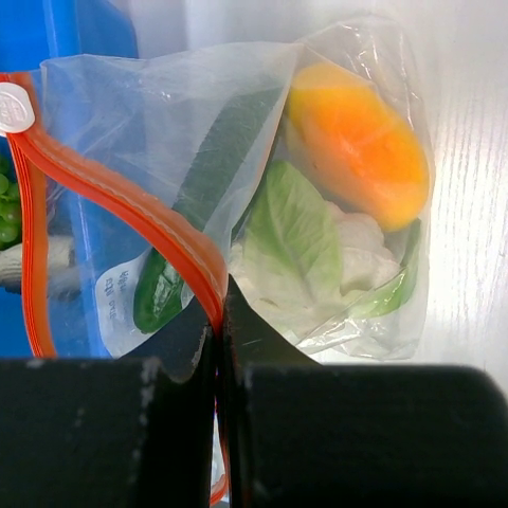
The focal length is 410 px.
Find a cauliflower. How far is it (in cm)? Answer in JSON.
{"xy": [300, 254], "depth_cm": 28.2}
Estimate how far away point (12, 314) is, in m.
0.42
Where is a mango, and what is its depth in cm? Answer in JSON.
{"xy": [358, 143], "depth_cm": 27.7}
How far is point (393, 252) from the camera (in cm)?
28.8
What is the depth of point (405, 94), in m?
0.29
